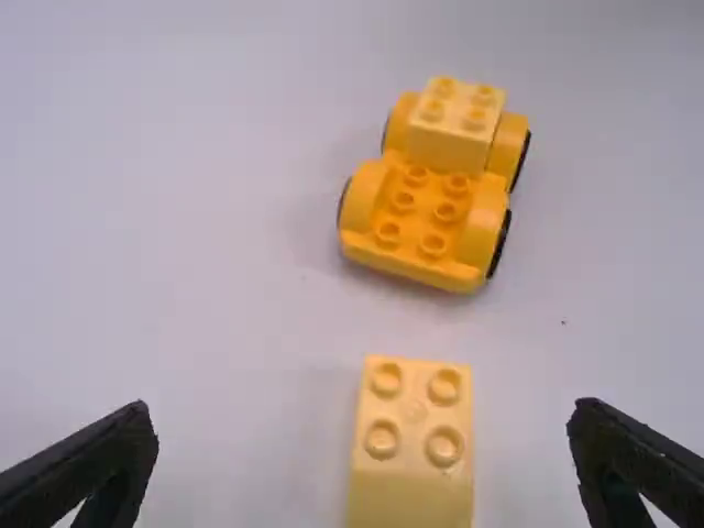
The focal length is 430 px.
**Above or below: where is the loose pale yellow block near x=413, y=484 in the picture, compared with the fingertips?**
Below.

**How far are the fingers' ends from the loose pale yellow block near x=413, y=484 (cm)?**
About 2.7 centimetres.

